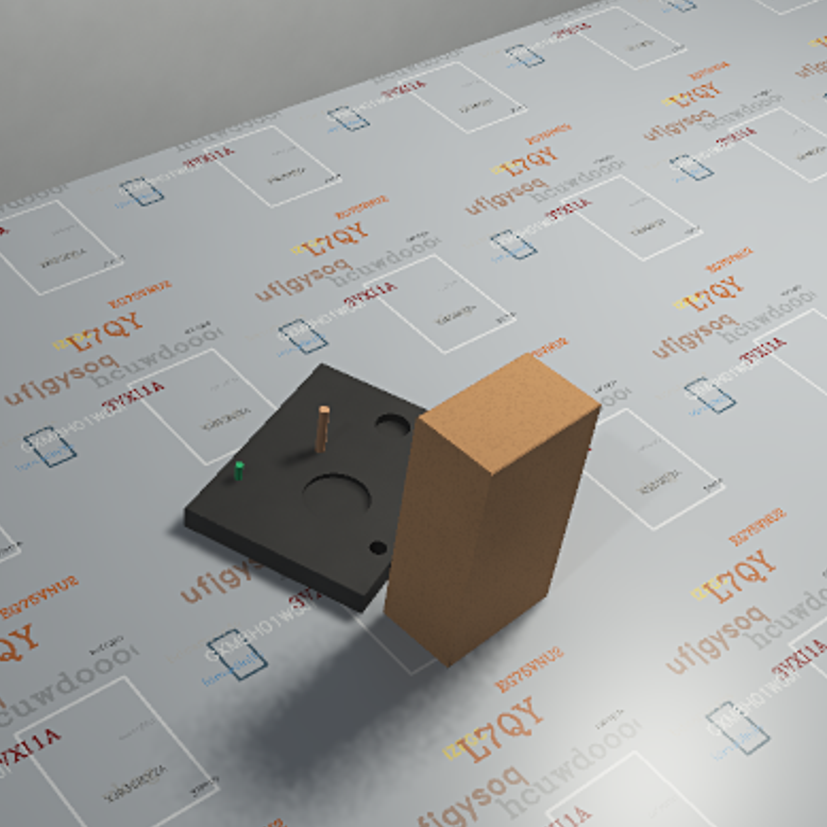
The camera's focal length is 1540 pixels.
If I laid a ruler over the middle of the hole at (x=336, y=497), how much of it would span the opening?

3.9 cm

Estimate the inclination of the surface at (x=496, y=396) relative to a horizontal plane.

0 degrees

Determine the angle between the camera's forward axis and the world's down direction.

48 degrees

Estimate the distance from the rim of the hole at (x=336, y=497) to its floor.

0.3 cm

